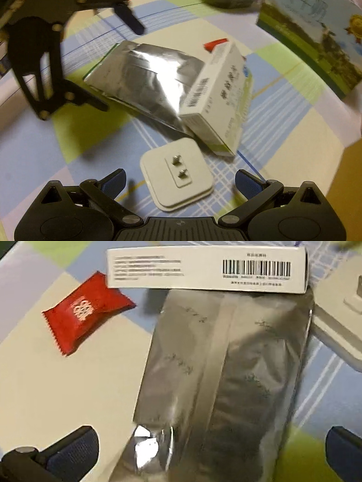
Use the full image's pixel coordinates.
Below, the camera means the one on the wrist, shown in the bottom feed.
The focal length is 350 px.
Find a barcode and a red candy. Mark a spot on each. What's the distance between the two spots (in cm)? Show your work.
Barcode: at (256, 268), depth ≈ 18.4 cm
Red candy: at (84, 309), depth ≈ 24.9 cm
Offset across the image ≈ 12.1 cm
Depth offset = 24.9 − 18.4 = 6.5 cm
Straight-line distance = √(offset across the image² + depth offset²) = √(12.1² + 6.5²) = 13.7 cm
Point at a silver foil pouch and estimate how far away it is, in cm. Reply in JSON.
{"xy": [224, 385], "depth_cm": 16.4}
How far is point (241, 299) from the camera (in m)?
0.185
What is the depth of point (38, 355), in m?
0.259
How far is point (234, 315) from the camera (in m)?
0.180
